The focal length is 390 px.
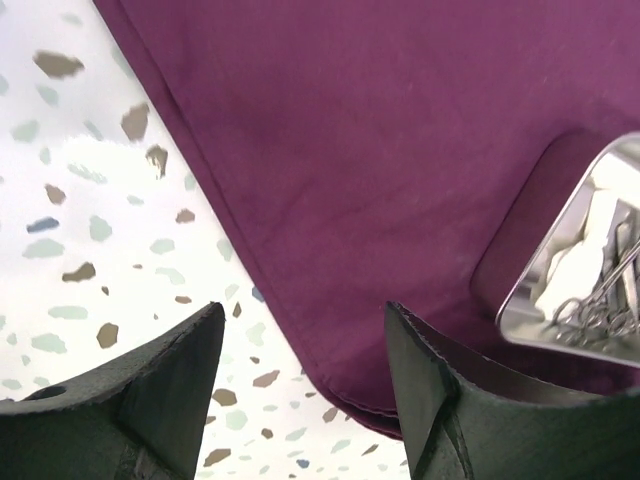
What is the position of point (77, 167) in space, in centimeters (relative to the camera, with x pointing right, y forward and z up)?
(-13.1, 20.3, 4.0)

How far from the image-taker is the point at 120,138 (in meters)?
0.202

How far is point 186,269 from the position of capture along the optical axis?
0.242 m

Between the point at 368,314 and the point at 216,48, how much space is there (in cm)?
20.1

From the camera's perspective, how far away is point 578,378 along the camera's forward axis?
0.404 metres

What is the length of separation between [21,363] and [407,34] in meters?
0.306

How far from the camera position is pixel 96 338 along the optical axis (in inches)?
9.74

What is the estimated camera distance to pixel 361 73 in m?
0.218

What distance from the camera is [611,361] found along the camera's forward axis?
0.373m

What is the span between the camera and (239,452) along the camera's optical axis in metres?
0.325

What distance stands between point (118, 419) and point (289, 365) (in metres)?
0.235

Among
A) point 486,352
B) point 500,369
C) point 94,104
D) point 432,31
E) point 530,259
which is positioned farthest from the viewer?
point 486,352

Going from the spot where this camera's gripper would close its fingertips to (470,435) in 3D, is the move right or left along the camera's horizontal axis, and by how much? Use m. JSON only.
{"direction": "right", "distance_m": 0.033}

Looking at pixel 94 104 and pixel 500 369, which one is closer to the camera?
pixel 500 369

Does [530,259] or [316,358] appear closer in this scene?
[530,259]

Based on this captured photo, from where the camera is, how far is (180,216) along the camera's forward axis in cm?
22.7

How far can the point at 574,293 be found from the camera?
0.335m

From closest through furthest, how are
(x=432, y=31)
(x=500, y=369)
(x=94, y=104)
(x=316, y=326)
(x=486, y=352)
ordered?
1. (x=500, y=369)
2. (x=94, y=104)
3. (x=432, y=31)
4. (x=316, y=326)
5. (x=486, y=352)

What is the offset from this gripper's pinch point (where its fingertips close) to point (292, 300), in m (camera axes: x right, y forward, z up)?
(-0.016, 0.124, -0.015)

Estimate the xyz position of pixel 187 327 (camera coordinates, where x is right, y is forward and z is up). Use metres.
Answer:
(-0.042, 0.116, -0.025)

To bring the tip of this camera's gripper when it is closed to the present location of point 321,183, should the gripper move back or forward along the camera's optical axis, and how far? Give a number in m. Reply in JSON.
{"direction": "forward", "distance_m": 0.092}

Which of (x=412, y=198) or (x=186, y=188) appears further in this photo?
(x=412, y=198)

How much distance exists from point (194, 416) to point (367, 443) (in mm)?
294

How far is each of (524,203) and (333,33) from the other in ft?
0.568

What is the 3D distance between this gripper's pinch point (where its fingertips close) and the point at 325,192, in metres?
0.111

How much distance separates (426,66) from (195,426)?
21.5cm

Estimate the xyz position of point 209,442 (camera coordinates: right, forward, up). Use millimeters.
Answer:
(-94, 312, -161)
